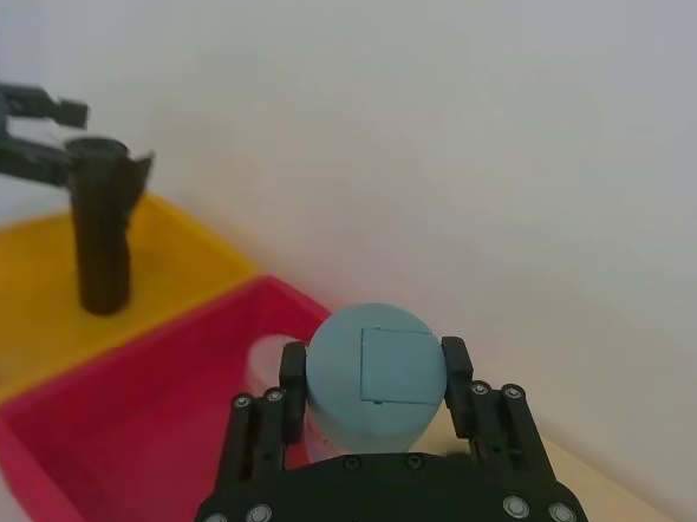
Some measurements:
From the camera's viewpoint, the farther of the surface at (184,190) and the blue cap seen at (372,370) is the surface at (184,190).
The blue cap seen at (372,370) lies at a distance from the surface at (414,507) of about 6.0 centimetres.
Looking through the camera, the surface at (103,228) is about 37.5 centimetres away.
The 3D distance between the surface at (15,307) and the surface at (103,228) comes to 13.3 centimetres.
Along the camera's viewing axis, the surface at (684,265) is 28.3 centimetres out.
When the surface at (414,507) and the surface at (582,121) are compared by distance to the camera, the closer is the surface at (414,507).
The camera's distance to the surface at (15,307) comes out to 42.2 centimetres.
